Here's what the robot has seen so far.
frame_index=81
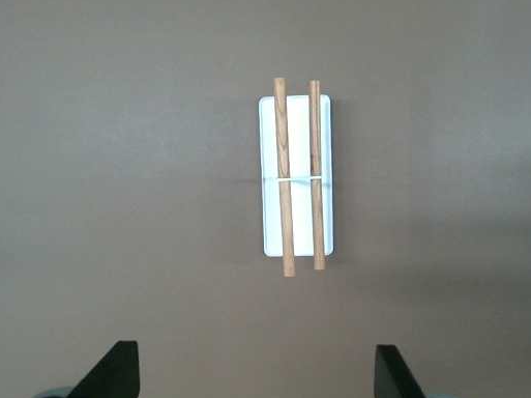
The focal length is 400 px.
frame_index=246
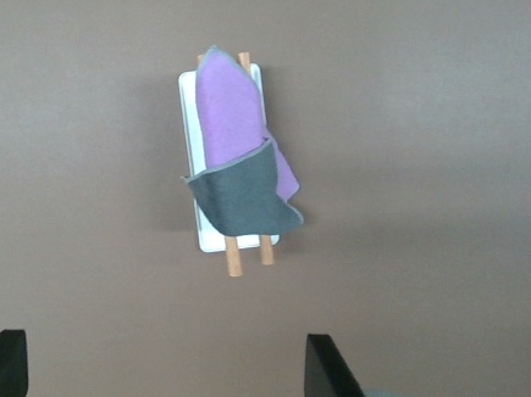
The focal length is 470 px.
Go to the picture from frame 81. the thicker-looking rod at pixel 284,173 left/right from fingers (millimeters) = 11 right
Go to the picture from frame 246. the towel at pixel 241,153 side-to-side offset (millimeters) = 56 right
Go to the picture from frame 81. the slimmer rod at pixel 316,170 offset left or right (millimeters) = 52 right
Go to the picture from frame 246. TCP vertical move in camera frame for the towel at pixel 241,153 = up
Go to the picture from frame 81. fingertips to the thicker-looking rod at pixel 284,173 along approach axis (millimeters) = 335
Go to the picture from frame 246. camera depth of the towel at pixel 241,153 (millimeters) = 510
